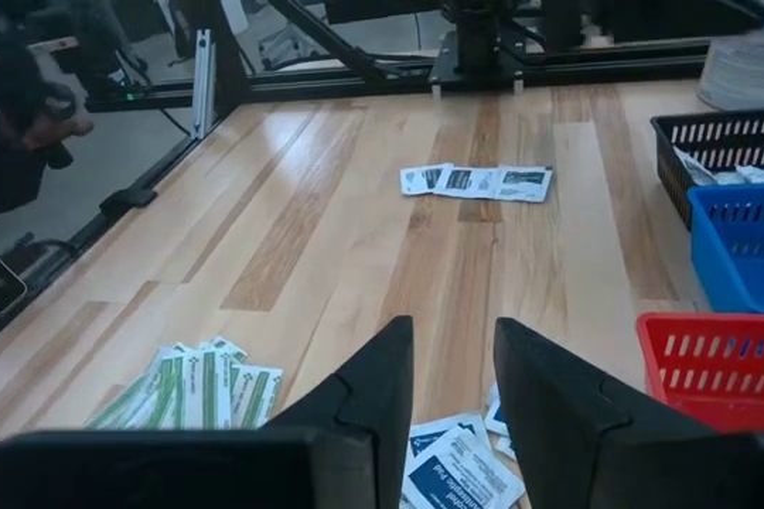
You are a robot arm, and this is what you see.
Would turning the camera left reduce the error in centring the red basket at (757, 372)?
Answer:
no
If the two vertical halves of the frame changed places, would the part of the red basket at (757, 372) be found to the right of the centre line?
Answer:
no
